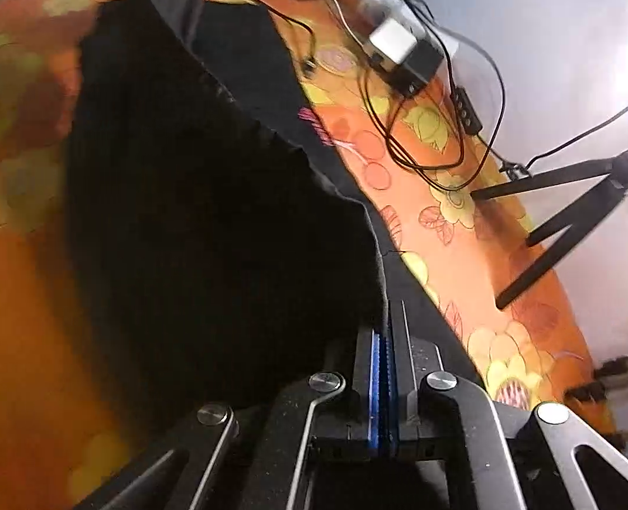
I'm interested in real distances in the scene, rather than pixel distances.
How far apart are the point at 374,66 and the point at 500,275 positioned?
28.9 centimetres

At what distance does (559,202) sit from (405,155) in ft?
0.682

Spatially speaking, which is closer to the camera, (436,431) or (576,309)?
(436,431)

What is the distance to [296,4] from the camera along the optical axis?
400mm

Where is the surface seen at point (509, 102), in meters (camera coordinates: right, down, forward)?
(0.242, -0.190, 0.377)

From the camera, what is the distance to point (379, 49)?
1.207 ft

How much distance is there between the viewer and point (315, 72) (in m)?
0.350

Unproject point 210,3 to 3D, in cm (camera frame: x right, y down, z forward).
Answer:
(-13.4, -28.3, 33.4)

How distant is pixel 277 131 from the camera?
29.5 cm

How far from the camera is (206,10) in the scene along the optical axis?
32.4 cm

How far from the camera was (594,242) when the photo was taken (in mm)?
333

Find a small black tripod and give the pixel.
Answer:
(578, 206)

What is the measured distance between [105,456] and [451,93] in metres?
0.502

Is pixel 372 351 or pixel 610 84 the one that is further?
pixel 610 84

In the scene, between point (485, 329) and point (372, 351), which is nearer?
point (372, 351)

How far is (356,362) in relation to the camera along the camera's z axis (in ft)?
0.286

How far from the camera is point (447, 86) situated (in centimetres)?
43.6

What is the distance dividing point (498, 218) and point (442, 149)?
0.341 feet

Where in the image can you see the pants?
(209, 212)
